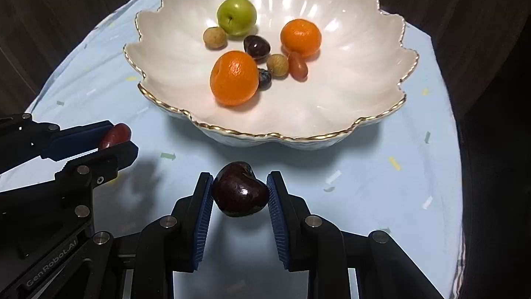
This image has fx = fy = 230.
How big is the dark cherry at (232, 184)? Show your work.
Real span ≈ 2.8 cm
Edge pixels: (220, 170), (255, 212)
Span in pixels = √((255 - 220)² + (212 - 170)²) = 55 px
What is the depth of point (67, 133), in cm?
11.3
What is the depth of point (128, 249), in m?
0.067
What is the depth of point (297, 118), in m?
0.197
